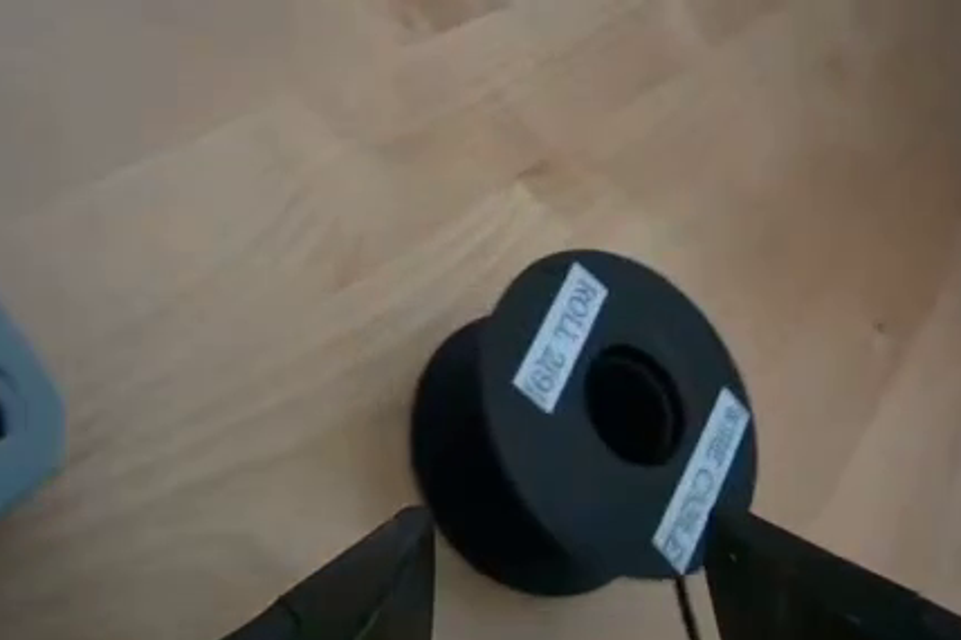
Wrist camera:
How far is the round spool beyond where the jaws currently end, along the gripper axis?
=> 3.2 centimetres from the fingertips.
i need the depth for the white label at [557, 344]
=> 14.2 centimetres.
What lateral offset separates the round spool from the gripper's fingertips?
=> It's 0.4 centimetres to the right.
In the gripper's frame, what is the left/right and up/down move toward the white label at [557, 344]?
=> Needs 0.0 centimetres to the left and 1.9 centimetres up to point at the white label at [557, 344].
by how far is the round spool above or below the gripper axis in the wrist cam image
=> Offset is 0.5 centimetres up.
